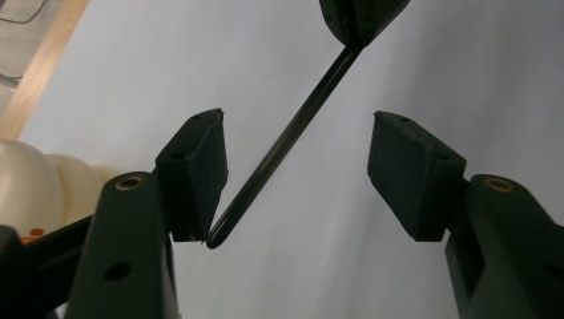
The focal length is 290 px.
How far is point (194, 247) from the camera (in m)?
0.21
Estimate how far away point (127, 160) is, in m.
0.26
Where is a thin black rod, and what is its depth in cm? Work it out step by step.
Pixel: (298, 124)
Endpoints: (209, 247), (353, 48)
Size in the image = sqrt((353 - 209)^2 + (247 - 48)^2) = 246 px
Real size: about 8.5 cm
Distance from the camera = focal length * real size / size in the image = 290 * 8.5 / 246 = 10.0 cm
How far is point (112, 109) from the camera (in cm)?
28.4
